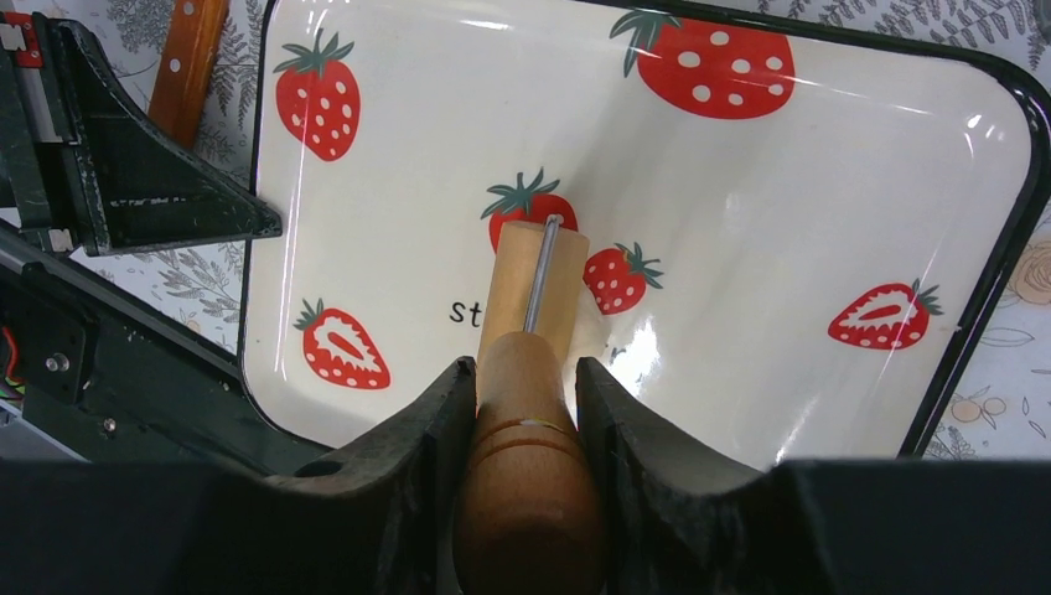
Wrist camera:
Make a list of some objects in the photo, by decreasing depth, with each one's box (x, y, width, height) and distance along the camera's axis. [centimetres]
brown wooden stick: [149, 0, 80, 149]; 28.7 cm
white strawberry tray: [243, 0, 804, 467]; 24.0 cm

